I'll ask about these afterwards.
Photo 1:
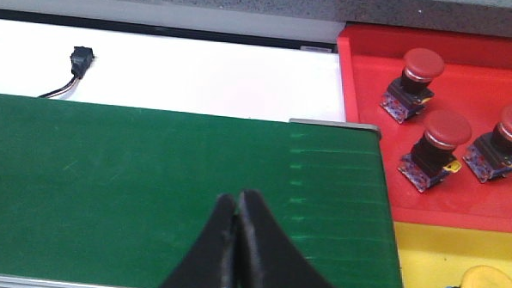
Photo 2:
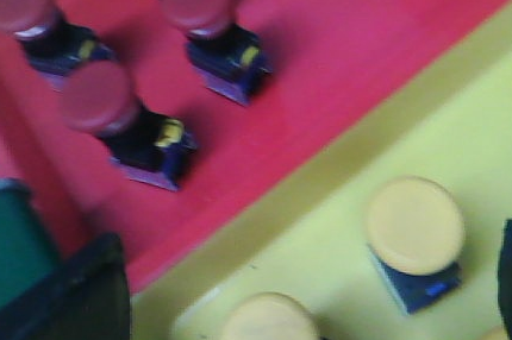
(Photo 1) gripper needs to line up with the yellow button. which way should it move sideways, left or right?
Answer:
right
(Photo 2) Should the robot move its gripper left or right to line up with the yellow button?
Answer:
right
